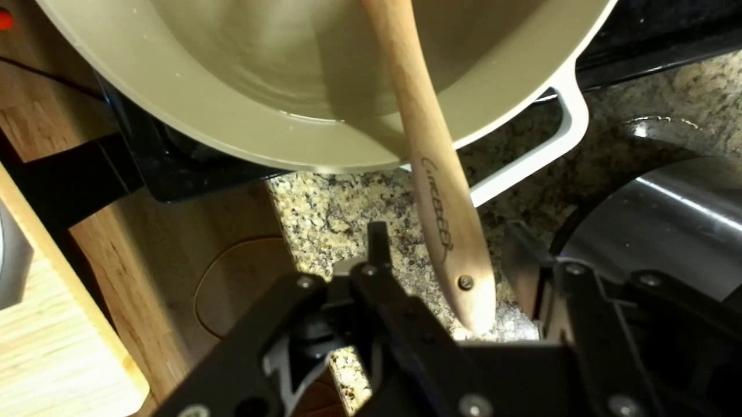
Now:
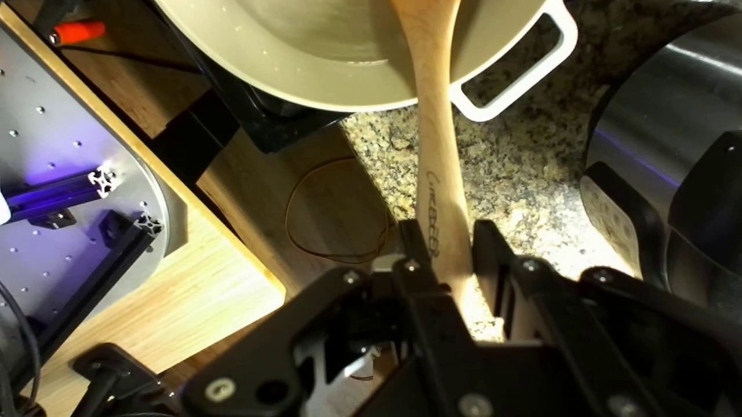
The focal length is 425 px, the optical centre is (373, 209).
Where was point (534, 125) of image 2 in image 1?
[493, 234]
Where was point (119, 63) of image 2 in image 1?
[51, 87]
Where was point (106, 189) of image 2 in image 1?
out of view
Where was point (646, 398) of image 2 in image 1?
on the gripper
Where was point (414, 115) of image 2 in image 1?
[360, 195]
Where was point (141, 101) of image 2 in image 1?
[63, 131]
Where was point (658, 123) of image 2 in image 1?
[638, 256]
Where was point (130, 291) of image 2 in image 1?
out of view
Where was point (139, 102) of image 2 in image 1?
[60, 131]
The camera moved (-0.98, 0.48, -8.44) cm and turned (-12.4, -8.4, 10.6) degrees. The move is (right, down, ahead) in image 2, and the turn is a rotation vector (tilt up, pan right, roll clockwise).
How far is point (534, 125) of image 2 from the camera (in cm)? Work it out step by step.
In image 1: (493, 234)
Lens distortion: small
Corrected for the turn = (493, 234) rotated by (12.4, 8.4, -10.6) degrees = (560, 110)
Shift in x = 560 − 534 = 26 px
Pixels from centre = 560 − 373 = 187 px
Depth = (focal length × move right − pixels from centre × move ahead) ÷ shift = (425 × (-0.98) − 187 × (-8.44)) ÷ 26 = (-416.5 − (-1578.28)) ÷ 26 = 1161.78 ÷ 26 = 44.7 cm
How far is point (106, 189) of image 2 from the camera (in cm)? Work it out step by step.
In image 1: out of view, so can't triangulate
Estimated depth ≈ 41.7 cm
